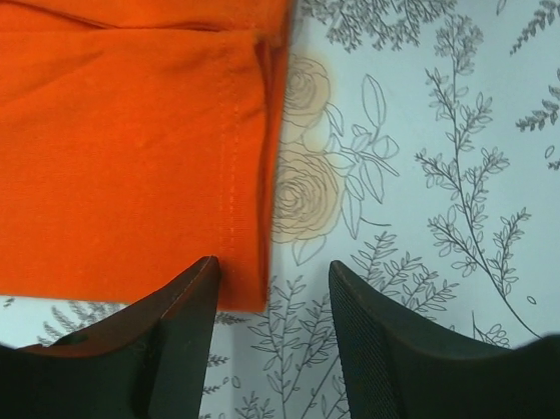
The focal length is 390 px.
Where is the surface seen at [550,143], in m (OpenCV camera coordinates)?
(0.104, -0.025, 0.152)

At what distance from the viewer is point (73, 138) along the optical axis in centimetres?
15.8

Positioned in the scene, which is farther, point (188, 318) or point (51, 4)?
point (51, 4)

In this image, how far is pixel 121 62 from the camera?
155 millimetres

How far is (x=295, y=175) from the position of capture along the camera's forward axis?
0.515ft

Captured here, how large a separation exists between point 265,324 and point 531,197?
11.6cm

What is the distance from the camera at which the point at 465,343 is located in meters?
0.071

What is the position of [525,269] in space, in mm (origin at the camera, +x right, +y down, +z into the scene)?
(96, 24, 153)

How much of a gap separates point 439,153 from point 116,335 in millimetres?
131

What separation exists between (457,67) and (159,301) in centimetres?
13.8

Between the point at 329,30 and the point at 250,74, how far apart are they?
37mm

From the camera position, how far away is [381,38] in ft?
0.508

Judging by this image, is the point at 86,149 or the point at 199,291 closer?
the point at 199,291

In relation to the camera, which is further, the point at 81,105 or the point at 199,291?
the point at 81,105

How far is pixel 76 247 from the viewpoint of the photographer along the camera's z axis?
0.158m

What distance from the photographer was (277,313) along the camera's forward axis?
0.158 m

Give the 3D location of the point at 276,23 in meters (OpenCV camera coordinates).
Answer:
(-0.001, -0.070, 0.148)

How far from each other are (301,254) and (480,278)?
0.233 feet

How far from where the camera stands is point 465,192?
154 mm

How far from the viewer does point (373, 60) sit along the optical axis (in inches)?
6.11

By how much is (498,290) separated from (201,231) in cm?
11.9
